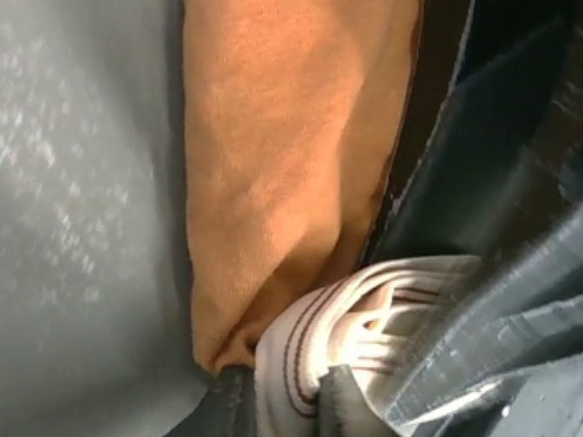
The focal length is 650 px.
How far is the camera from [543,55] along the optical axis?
0.139 metres

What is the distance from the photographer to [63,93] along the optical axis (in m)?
0.118

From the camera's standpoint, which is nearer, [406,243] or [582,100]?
[582,100]

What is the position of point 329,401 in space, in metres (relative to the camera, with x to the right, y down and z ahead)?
(0.007, 0.032, 0.110)

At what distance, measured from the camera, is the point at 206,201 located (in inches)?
5.19

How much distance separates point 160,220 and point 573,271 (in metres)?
0.084

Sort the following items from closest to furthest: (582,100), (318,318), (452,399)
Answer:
(582,100) < (318,318) < (452,399)

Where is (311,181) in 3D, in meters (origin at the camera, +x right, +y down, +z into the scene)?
(0.004, -0.007, 0.132)

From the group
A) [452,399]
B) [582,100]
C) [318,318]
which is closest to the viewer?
[582,100]

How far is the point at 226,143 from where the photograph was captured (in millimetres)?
129

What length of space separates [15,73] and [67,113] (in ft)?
0.036

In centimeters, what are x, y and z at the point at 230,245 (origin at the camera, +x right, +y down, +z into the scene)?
(-1.2, 0.6, 13.0)

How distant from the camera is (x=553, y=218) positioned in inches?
4.53

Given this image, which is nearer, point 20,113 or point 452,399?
point 20,113

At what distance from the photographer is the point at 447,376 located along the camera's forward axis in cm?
14.4

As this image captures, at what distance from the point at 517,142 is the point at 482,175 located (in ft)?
0.034

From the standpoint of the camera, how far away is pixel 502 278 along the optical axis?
125 millimetres

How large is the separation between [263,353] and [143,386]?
0.090 feet

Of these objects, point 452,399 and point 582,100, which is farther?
point 452,399

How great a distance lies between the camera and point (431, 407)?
15.1cm

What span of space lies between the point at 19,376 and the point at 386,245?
0.084 metres

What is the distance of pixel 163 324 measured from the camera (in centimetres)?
13.8

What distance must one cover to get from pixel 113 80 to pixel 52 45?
0.043 feet
